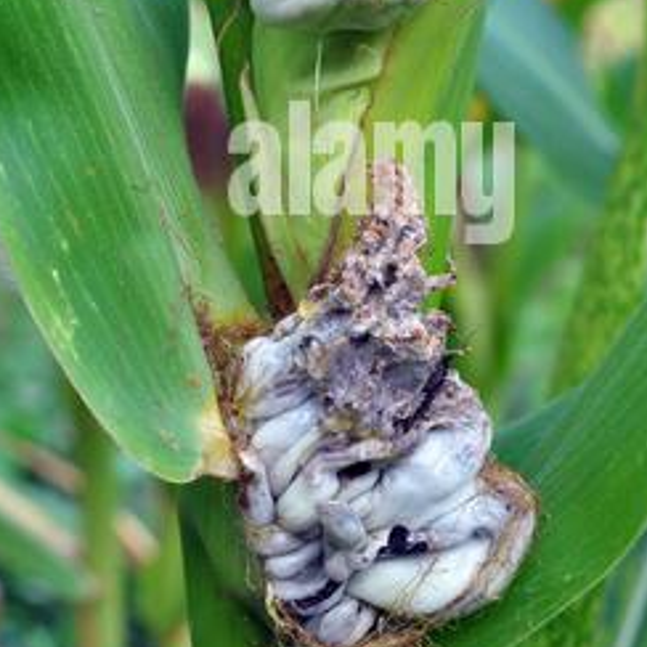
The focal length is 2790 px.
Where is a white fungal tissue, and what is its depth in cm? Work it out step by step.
Pixel: (372, 449)
Edges: (377, 168), (388, 624)
Size in pixels = √((388 − 377)² + (624 − 168)²) = 456 px
Physical size ≈ 10.4 cm
Distance from the camera = focal length × physical size ÷ size in pixels = 2790 × 10.4 ÷ 456 = 63.6 cm
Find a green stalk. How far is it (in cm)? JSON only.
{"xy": [104, 576], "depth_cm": 120.7}
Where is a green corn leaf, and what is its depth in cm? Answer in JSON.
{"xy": [592, 327], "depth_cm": 91.9}
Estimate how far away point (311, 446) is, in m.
0.634
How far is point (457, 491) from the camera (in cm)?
64.1
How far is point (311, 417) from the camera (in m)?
0.634
